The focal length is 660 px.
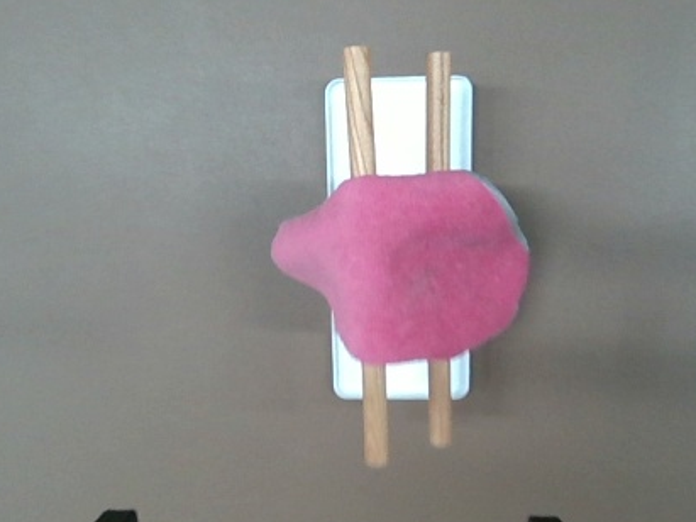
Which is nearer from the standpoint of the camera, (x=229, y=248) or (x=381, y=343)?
(x=381, y=343)

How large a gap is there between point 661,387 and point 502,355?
128 millimetres

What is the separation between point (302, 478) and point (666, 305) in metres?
0.321

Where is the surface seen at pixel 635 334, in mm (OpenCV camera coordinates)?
(223, 57, 495)

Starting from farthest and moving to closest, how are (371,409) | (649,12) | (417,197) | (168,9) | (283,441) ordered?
(283,441) > (168,9) > (649,12) > (371,409) > (417,197)

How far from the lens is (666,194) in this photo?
48.1 centimetres

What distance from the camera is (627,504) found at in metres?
0.512

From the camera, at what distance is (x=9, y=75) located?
51.7 centimetres

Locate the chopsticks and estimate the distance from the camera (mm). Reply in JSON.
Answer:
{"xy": [375, 416], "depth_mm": 389}

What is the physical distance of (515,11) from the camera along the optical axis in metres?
0.476

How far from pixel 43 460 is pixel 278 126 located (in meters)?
0.344

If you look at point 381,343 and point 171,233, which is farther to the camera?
point 171,233

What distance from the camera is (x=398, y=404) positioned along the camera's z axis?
0.520 metres

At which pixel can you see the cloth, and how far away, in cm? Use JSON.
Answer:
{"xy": [408, 285], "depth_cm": 37.7}

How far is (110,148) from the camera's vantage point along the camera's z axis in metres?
0.517

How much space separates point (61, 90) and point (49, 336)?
0.194 metres

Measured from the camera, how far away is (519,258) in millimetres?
419

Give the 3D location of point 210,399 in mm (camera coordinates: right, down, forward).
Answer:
(-112, 113, 535)

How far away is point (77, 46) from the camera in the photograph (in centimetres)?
50.9
